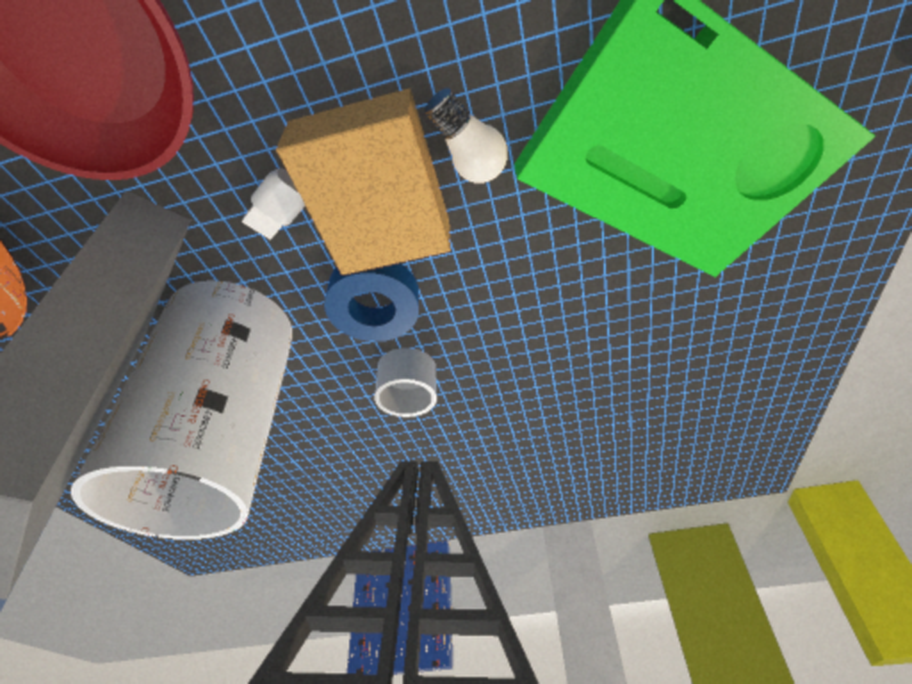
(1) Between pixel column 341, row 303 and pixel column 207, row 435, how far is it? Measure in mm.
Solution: 114
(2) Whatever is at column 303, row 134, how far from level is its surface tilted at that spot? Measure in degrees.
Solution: 89
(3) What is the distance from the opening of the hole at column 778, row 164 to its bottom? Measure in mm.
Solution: 5
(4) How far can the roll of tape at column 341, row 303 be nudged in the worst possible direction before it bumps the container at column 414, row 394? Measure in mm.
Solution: 30
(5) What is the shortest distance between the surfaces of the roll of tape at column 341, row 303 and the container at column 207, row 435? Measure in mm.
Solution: 38
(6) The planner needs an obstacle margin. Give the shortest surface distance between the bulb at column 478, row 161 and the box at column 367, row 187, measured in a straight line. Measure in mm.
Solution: 5
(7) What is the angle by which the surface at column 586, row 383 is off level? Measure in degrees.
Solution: 0
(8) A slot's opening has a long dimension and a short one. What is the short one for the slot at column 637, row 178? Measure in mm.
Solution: 12
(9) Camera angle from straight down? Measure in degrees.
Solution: 47
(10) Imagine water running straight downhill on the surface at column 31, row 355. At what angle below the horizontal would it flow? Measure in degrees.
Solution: 90
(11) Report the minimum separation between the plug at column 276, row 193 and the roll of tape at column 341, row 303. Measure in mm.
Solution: 44
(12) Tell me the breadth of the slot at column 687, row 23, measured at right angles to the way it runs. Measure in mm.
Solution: 7
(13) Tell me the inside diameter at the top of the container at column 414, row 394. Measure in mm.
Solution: 41
